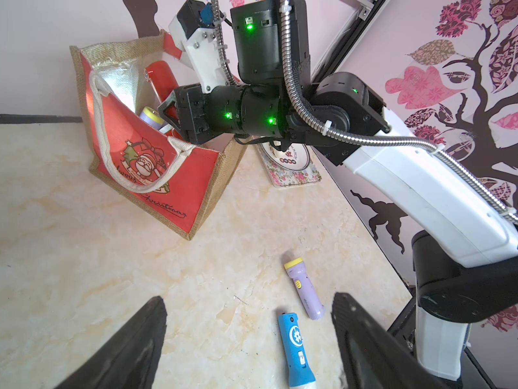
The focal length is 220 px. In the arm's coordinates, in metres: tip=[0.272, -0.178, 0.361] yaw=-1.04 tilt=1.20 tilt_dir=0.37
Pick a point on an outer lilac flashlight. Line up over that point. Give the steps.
Outer lilac flashlight: pixel (295, 266)
Going straight down, the gripper lands at: (162, 361)
Offset right in the image ≈ 0.247 m
Offset up in the image ≈ 0.164 m
Image right, in the arm's axes = (cos(yaw), sin(yaw)) = (cos(-1.04), sin(-1.04)) = (0.506, -0.862)
Image up, in the arm's axes = (-sin(yaw), cos(yaw)) = (0.862, 0.506)
Move = offset right × image right + offset up × image up = 0.247 × (0.506, -0.862) + 0.164 × (0.862, 0.506) = (0.266, -0.130) m
Goal = tip + move = (0.272, -0.178) + (0.266, -0.130) = (0.538, -0.308) m
Distance to move = √(0.266² + (-0.130)²) = 0.296 m
Lined up already (within 0.02 m)? 0.296 ≥ 0.02, so no
